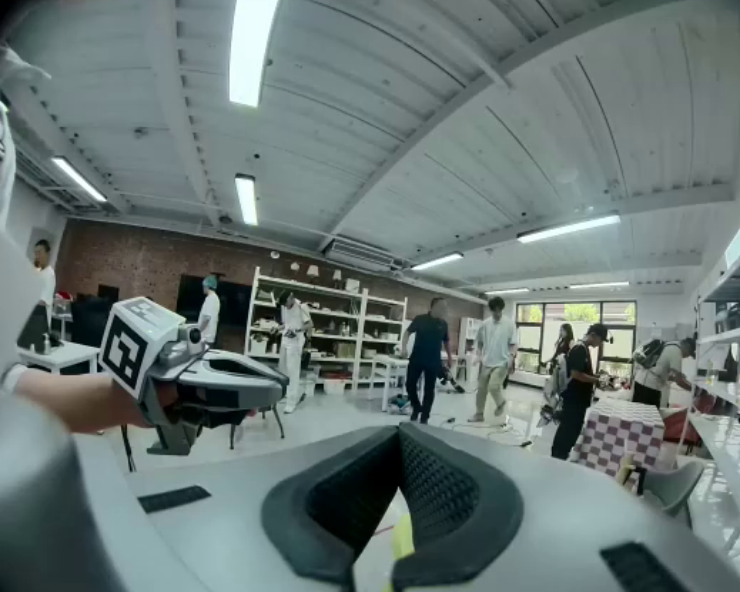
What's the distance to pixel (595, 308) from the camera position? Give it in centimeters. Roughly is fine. 363cm
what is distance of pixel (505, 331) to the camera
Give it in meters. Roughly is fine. 2.62m
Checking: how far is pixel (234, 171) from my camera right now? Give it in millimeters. 2463mm
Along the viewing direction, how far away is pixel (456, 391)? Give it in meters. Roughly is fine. 4.54m
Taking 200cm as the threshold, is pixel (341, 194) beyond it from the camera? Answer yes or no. yes
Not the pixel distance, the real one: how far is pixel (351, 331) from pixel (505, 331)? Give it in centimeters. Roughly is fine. 295cm
